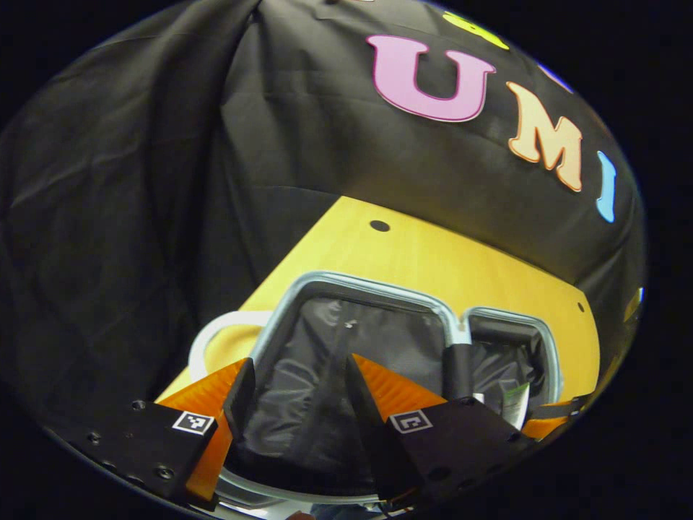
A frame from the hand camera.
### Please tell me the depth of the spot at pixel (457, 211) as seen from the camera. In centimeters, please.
62.1

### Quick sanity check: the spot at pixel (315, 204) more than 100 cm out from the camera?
No

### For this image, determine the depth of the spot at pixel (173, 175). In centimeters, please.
40.8

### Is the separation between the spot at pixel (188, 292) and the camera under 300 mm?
No

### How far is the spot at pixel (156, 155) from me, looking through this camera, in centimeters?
32.7

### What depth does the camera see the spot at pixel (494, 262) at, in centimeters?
57.7

